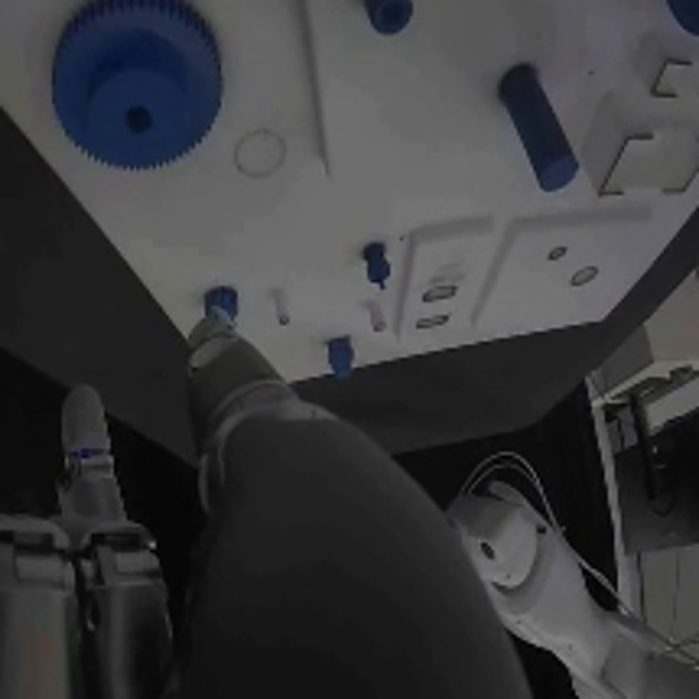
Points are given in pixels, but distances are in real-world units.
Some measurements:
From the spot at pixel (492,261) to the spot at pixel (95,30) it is 263 mm.
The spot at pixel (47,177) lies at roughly 161 mm from the camera.
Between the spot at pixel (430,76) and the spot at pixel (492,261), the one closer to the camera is the spot at pixel (430,76).
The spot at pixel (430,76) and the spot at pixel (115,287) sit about 193 mm from each other.
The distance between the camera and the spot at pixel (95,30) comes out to 110 mm.
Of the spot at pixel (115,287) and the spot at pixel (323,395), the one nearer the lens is the spot at pixel (115,287).
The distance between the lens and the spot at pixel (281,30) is 147 mm.
